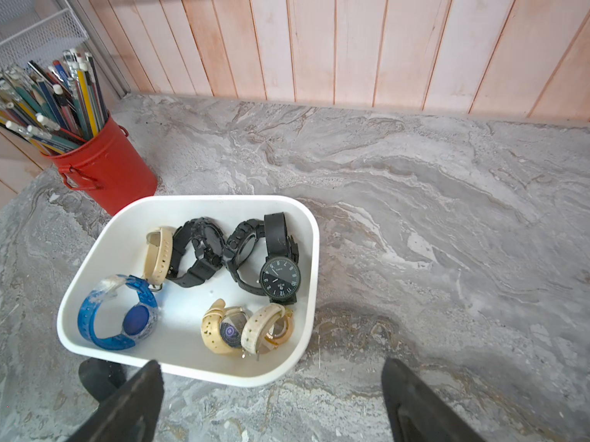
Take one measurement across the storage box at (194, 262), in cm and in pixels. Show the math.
True span ~ 17.7 cm
Edges: (176, 374), (206, 195)
Span in the image = sqrt((206 - 176)**2 + (374 - 195)**2) = 181 px
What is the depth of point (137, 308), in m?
0.29
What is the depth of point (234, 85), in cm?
53.4
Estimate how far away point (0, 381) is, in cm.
30.2
